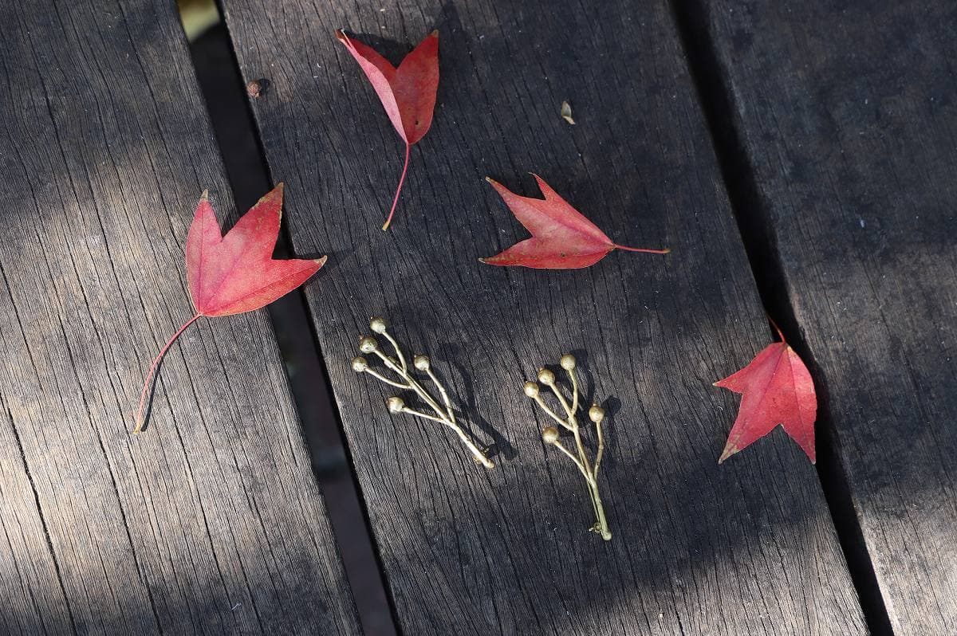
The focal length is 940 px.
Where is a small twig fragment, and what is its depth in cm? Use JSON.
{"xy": [413, 384], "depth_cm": 29.3}
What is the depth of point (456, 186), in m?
0.301
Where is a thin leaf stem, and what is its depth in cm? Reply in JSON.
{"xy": [153, 371], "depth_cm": 29.5}
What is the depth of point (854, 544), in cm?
31.2
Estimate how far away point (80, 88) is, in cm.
29.7
